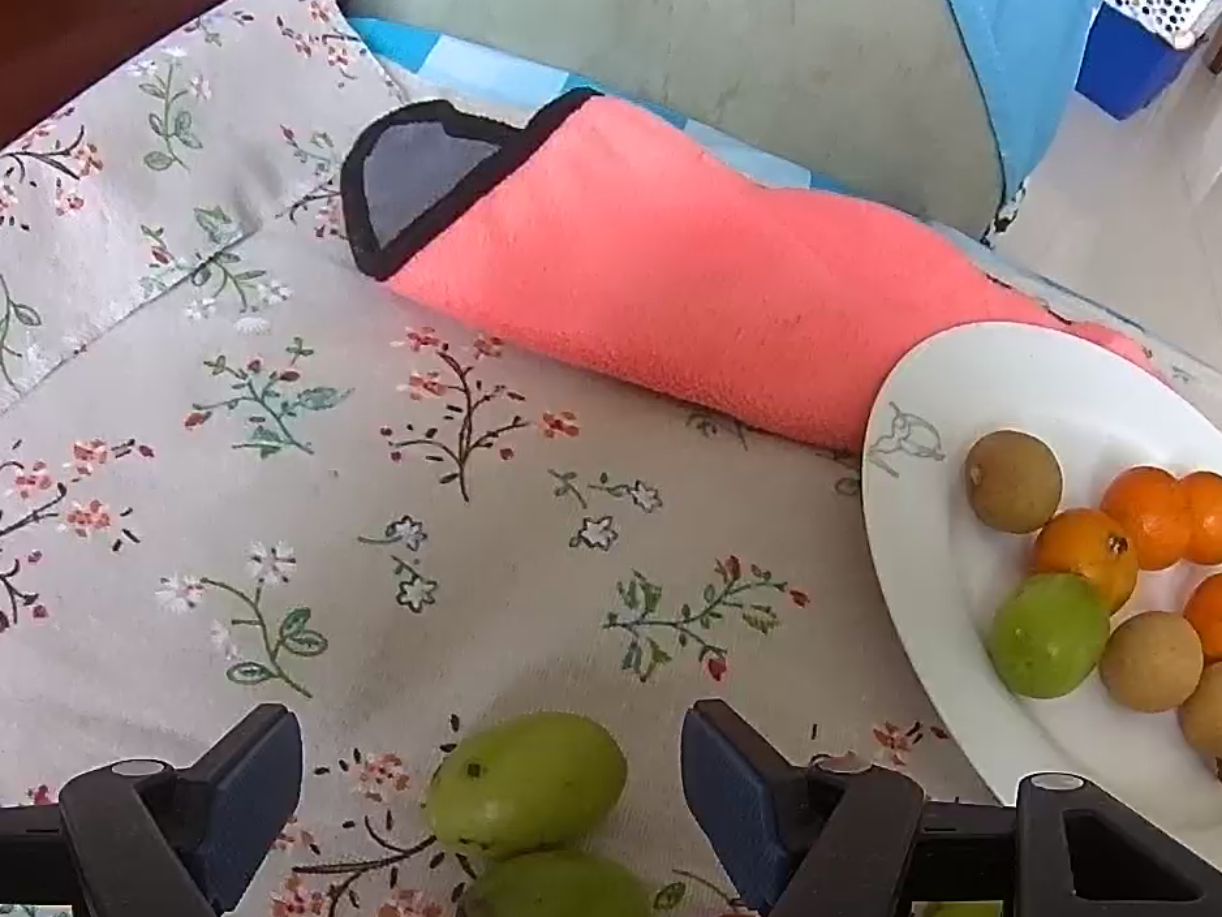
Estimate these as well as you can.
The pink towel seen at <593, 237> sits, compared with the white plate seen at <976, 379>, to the left in the photo.
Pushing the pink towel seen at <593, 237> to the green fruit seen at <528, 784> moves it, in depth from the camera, closer
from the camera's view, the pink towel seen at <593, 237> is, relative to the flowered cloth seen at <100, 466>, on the right.
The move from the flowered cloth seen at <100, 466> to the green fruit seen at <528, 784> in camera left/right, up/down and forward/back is 103 millimetres to the right, 59 millimetres down and 55 millimetres back.
